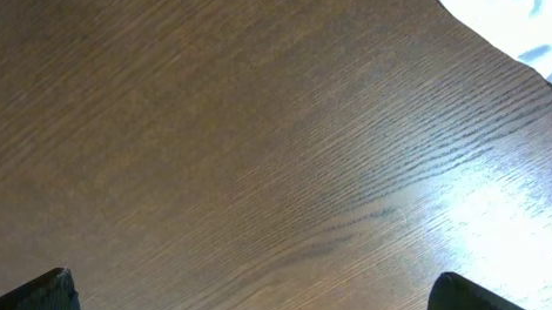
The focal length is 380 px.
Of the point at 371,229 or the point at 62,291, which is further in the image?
the point at 371,229

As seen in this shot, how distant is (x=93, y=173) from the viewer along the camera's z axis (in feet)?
0.827

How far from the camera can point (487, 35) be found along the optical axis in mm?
243

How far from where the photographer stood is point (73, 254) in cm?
26.8

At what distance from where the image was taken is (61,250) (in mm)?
267

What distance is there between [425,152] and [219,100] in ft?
0.468

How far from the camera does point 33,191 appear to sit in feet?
0.831

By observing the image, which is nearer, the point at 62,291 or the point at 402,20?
the point at 62,291

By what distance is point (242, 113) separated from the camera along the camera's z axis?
9.75 inches

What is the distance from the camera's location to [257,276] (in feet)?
0.922

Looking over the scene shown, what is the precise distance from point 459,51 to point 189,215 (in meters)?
0.208

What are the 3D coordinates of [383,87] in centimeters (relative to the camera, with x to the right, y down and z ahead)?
(6.9, -4.3, 24.9)

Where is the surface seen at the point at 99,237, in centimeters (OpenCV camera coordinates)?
(-12.7, 5.9, 26.6)

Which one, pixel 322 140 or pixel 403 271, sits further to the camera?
pixel 403 271

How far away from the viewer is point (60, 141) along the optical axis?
0.245m

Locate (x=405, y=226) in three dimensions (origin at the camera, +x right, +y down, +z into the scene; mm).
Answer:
(92, 50, 277)

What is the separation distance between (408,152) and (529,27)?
104mm

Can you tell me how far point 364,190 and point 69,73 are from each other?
21.0 cm

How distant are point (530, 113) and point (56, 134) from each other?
314 mm

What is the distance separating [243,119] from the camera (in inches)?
9.79

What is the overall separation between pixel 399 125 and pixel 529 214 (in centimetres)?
11.8

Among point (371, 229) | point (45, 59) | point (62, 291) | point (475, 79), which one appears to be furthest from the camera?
point (371, 229)

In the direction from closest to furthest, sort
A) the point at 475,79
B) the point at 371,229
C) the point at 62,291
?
the point at 62,291, the point at 475,79, the point at 371,229
